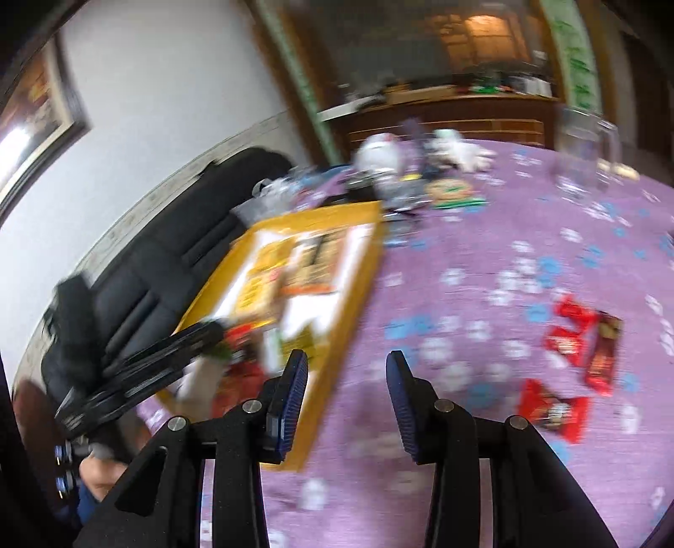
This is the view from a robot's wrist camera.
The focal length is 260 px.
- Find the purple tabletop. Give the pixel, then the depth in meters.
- (464,261), 0.260m
